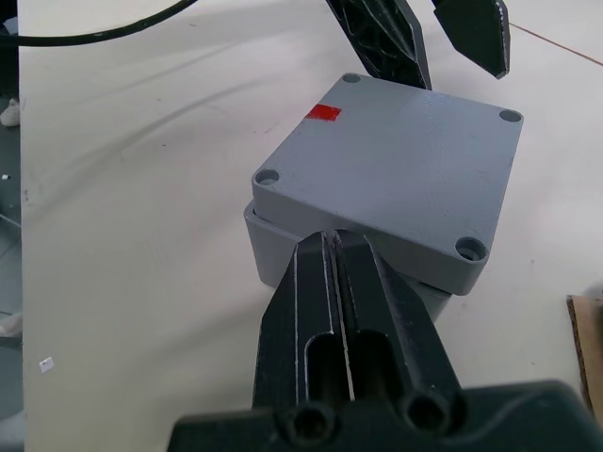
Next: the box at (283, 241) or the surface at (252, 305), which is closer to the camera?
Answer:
box at (283, 241)
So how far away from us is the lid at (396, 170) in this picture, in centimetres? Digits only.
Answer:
11.1
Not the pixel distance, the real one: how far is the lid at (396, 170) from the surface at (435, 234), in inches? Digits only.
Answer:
1.0
